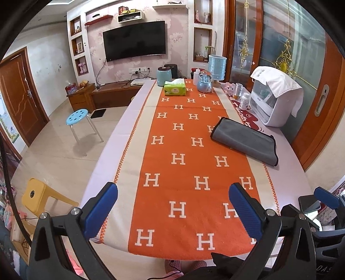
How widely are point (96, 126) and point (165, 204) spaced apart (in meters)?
1.95

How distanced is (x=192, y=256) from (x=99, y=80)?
9.674 ft

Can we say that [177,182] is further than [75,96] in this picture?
No

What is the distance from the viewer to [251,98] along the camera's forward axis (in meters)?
0.68

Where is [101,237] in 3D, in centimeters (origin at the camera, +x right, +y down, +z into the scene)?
(-18.7, 24.2, 25.3)

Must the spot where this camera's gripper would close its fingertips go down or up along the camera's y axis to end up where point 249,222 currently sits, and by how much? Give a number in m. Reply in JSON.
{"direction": "down", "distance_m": 0.018}

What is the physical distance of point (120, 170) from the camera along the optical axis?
0.41 m

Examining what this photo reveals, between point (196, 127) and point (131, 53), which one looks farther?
point (131, 53)

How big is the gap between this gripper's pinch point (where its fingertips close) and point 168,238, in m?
0.23

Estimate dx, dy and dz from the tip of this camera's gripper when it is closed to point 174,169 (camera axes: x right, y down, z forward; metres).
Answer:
(0.010, 0.040, 0.283)

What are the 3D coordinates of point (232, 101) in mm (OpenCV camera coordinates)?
(394, -288, 762)

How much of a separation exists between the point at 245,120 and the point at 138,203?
621mm

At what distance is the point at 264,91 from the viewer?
1.818 feet

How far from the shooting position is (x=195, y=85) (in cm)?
92.0

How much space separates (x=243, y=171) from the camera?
1.310 ft

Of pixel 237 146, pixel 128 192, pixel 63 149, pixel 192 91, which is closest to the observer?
pixel 128 192

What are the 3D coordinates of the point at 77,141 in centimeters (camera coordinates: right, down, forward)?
(-126.7, -6.1, 146.9)

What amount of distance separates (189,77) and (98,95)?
168.7 cm

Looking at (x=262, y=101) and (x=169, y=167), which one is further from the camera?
(x=262, y=101)

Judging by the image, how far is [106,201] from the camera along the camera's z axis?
8.5 centimetres

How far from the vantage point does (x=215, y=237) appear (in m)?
0.26

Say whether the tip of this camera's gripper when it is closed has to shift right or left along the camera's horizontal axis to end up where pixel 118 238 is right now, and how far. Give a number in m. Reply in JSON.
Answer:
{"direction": "left", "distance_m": 0.136}

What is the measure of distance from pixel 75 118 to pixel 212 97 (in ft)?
4.66

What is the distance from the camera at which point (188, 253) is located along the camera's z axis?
23.6 centimetres

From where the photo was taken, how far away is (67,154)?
145.0cm

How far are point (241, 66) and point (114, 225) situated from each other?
63.95 inches

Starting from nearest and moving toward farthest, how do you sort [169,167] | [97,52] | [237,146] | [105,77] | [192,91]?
[169,167]
[237,146]
[192,91]
[97,52]
[105,77]
